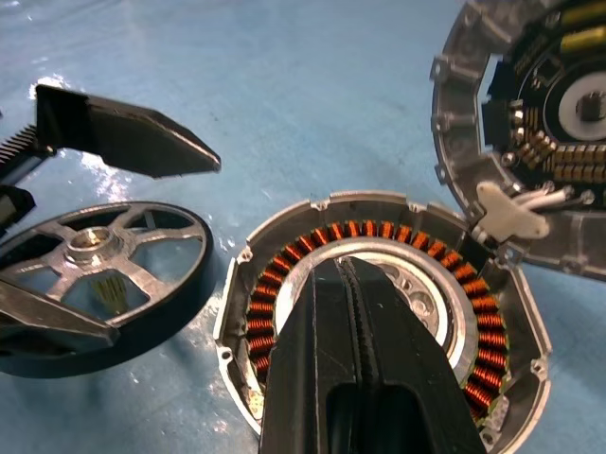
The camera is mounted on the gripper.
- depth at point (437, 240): 14.0 centimetres
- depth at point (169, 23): 37.3 centimetres
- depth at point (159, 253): 17.6 centimetres
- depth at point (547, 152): 10.8 centimetres
